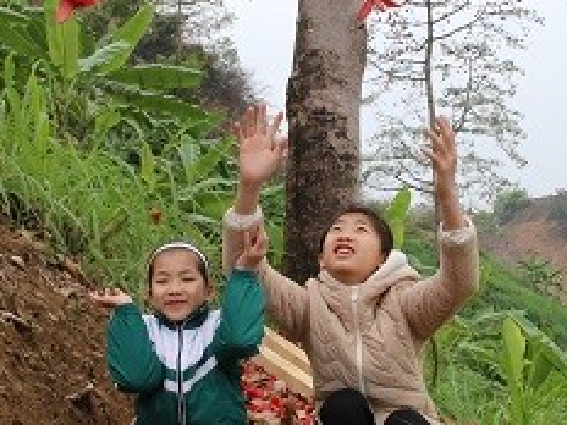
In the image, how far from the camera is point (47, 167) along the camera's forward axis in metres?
4.00

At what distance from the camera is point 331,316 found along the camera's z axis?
3.07 meters

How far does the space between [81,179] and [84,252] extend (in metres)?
0.27

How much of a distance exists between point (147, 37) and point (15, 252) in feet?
29.1

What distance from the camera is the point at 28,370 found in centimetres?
302

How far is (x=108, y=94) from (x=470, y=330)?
6.67 feet

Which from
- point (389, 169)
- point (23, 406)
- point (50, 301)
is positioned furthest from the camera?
point (389, 169)

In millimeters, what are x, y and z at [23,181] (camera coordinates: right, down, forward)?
(-819, -96, 3853)

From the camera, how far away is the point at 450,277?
2.95 m

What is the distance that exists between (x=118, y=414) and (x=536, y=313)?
4.98 meters

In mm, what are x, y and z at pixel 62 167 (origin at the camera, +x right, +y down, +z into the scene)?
(-742, -152, 4103)

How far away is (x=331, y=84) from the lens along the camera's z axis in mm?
3891

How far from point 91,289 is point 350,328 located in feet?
3.42

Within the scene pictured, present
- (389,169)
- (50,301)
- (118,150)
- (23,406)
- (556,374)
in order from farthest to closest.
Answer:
(389,169) > (118,150) > (556,374) > (50,301) > (23,406)

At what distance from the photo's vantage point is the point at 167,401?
9.39 ft

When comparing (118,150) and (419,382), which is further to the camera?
(118,150)

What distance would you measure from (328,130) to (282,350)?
825 mm

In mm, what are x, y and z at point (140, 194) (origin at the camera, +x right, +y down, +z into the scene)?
(-520, -67, 4453)

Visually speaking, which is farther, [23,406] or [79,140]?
[79,140]

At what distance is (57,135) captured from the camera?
4740 millimetres

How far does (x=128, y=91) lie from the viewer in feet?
19.1

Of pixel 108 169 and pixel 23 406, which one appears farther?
pixel 108 169

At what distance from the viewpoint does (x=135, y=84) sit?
19.5 ft
